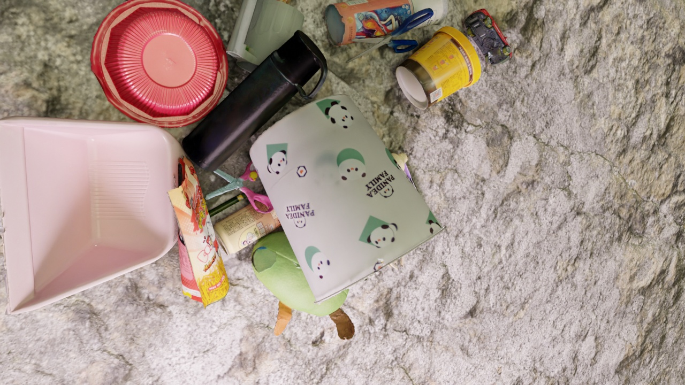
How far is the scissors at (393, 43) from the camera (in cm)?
85.1
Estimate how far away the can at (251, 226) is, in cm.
81.2
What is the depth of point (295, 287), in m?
0.812
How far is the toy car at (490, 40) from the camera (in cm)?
97.4
